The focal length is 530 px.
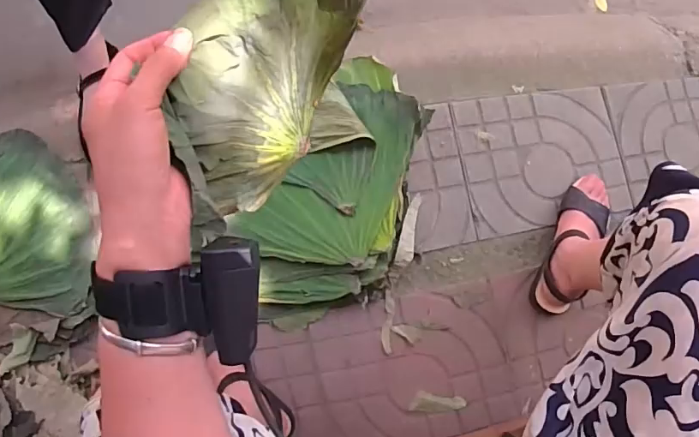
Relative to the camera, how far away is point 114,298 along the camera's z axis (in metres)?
0.270

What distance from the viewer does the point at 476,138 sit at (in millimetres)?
844

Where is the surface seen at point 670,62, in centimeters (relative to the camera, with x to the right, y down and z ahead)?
(63.5, -32.3, 88.6)

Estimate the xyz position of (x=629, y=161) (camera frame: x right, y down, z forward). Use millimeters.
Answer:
(504, -103, 853)

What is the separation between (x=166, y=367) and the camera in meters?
0.268

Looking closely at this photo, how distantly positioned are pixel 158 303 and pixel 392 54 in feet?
2.371

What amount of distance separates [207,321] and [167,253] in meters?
0.044

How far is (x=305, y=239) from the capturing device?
75.5 cm

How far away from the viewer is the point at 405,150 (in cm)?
75.0

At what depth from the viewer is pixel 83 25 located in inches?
27.97

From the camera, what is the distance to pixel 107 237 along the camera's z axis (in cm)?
27.0

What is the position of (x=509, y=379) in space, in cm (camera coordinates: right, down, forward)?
(24.6, 26.5, 79.7)

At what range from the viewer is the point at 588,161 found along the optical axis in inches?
33.23

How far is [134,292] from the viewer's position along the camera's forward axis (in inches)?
10.48
